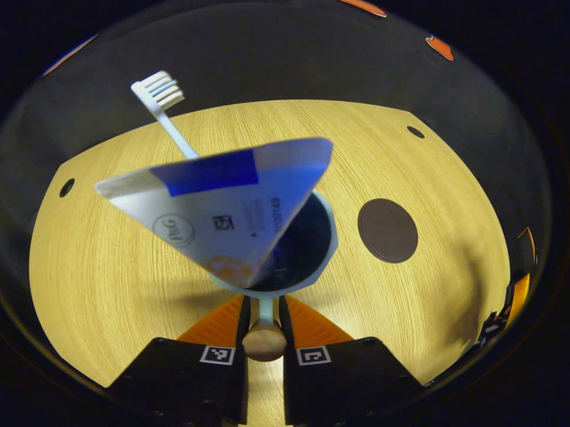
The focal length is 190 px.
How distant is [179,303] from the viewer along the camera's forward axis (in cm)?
16.8

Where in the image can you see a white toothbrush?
[157, 93]

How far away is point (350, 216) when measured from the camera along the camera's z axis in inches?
9.40

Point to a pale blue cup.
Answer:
(323, 237)

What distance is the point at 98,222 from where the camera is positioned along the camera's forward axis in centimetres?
19.9

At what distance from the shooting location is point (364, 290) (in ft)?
0.63

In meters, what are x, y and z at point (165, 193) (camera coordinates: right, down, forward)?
(-0.028, -0.006, 0.039)

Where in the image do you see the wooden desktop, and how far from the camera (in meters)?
(117,278), 0.165 meters

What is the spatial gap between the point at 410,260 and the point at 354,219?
108 mm

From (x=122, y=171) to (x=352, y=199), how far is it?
402 mm

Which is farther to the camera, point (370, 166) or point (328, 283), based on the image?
point (370, 166)

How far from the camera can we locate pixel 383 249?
0.725 ft

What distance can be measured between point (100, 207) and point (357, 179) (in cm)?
43.5

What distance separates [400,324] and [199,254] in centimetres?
26.1

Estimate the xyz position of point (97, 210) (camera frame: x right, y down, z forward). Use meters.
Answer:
(-0.325, -0.008, 0.209)

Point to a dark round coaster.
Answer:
(387, 230)

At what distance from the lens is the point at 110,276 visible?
16.3cm

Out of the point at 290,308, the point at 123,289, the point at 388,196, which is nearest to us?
the point at 290,308

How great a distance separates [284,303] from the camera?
118 millimetres

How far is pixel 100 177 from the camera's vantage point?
0.24 metres

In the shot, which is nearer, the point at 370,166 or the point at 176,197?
the point at 176,197
